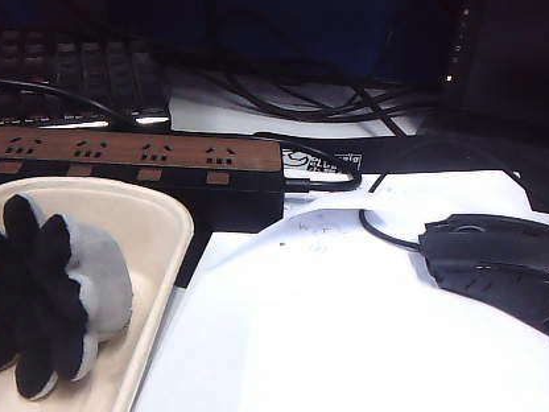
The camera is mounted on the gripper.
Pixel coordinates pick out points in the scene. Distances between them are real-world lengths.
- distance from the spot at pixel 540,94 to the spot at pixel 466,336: 9 inches
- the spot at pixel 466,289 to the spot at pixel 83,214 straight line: 8 inches
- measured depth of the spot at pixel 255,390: 11 inches
